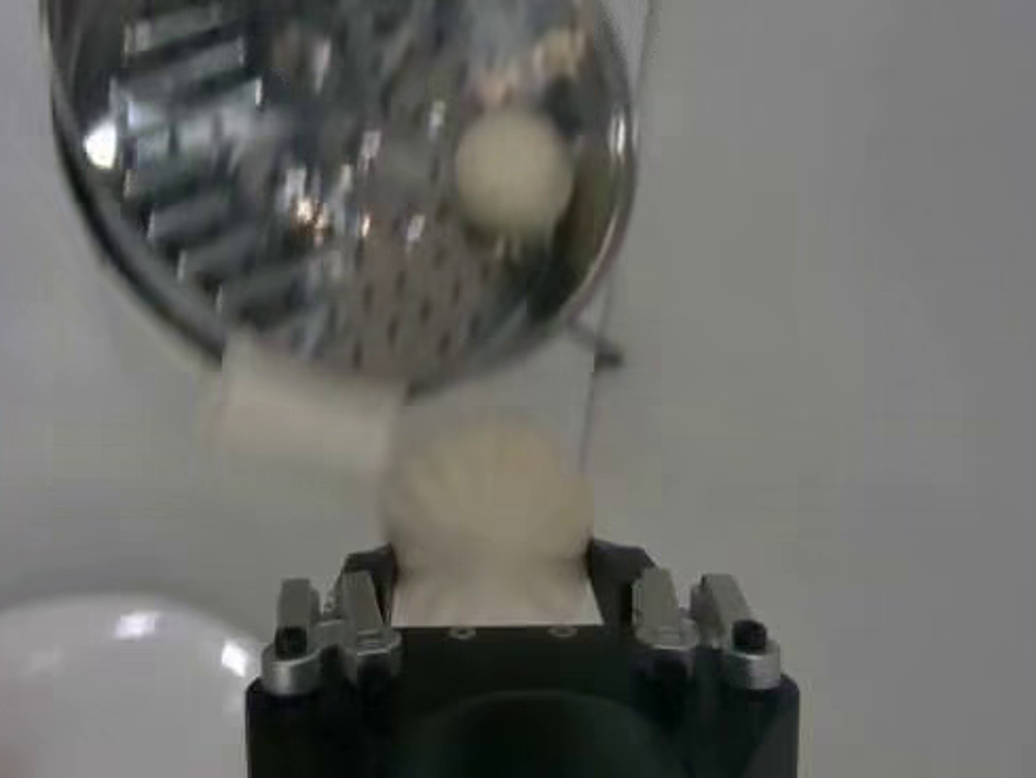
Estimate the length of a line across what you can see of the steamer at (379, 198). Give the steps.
Physical size ≈ 28.4 cm
Opposite edges: (77, 198), (633, 198)
Apparent size = 633 − 77 = 556 px
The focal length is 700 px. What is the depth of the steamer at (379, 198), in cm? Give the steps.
Distance from the camera = focal length × physical size / apparent size = 700 × 28.4 / 556 = 35.8 cm
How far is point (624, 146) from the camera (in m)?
0.403
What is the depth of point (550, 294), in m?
0.401
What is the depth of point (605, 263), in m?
0.380
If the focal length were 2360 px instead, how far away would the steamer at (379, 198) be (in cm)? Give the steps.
Distance from the camera = focal length × physical size / apparent size = 2360 × 28.4 / 556 = 120.5 cm
